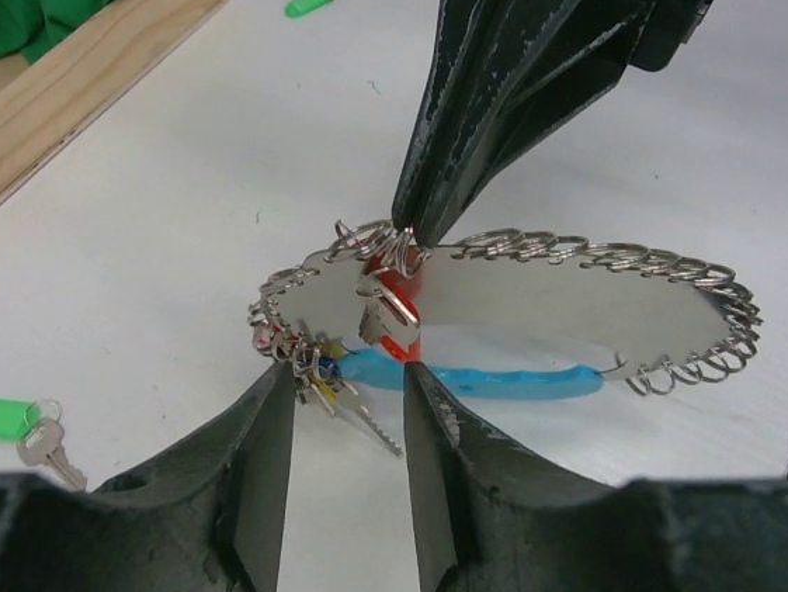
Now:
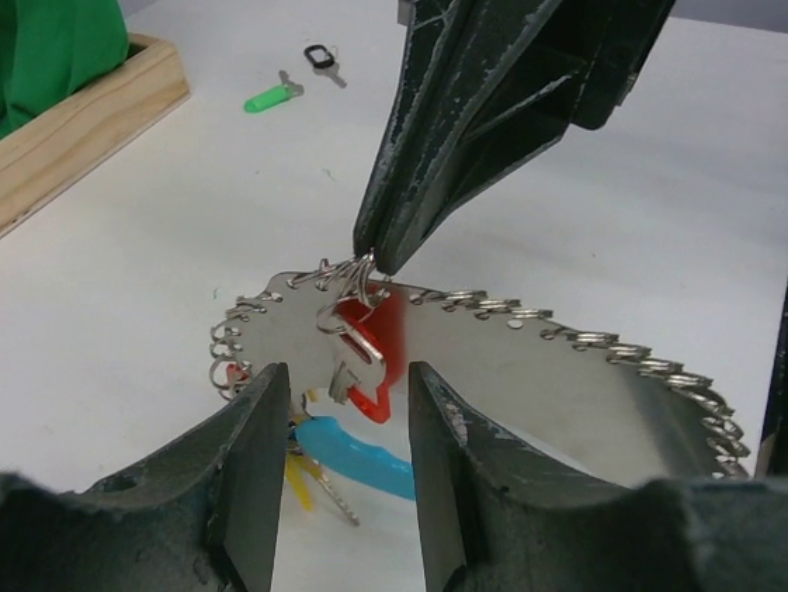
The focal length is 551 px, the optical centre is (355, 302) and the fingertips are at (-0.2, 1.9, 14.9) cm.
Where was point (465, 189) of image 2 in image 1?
[509, 150]
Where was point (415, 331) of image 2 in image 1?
[455, 278]
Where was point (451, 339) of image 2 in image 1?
[491, 279]
